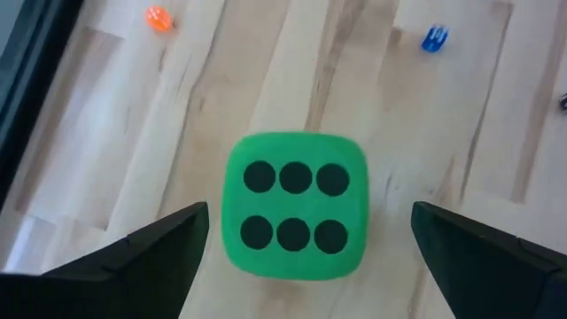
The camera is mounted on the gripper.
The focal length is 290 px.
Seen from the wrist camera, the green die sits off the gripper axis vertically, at 22 mm down.
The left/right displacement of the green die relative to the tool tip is 6 mm to the left.
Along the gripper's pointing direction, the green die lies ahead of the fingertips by 32 mm.
